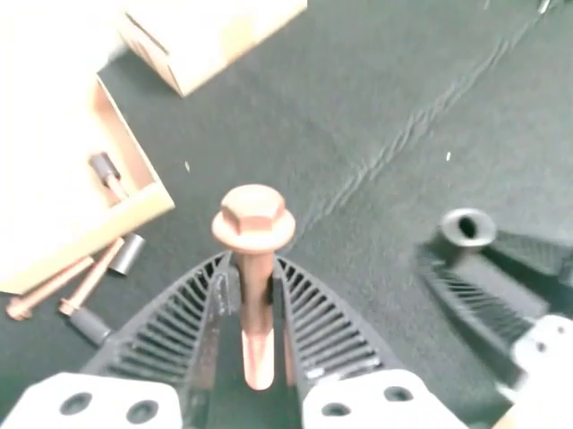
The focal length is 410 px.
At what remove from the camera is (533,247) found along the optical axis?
18.0cm

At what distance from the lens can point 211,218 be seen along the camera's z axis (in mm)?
352

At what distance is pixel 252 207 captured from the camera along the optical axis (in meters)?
0.110

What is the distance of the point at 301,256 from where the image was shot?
34.1 centimetres

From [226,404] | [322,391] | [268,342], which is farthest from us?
[226,404]

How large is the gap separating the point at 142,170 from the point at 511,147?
330 millimetres

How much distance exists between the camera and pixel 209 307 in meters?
0.104

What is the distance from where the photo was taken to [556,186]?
35.2 cm

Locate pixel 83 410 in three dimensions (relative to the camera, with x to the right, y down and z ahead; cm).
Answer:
(-3.5, 3.6, 7.4)

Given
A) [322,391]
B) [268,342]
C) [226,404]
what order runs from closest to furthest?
[322,391] < [268,342] < [226,404]

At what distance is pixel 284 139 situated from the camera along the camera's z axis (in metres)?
0.377

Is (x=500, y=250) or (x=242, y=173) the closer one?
(x=500, y=250)

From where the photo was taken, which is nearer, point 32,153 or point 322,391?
point 322,391

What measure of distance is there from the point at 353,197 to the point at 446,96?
0.445 feet

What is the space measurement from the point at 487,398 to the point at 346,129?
0.811 ft

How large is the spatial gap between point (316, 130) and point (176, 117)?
0.131m

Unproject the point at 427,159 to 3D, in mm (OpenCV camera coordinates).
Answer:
(136, -45, 371)

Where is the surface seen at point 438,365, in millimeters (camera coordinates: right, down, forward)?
(123, 120, 314)

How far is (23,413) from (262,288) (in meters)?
0.069

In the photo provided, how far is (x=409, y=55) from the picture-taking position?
0.399m

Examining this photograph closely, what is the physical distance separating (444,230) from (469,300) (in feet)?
0.098

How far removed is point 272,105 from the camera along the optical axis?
38.6 centimetres
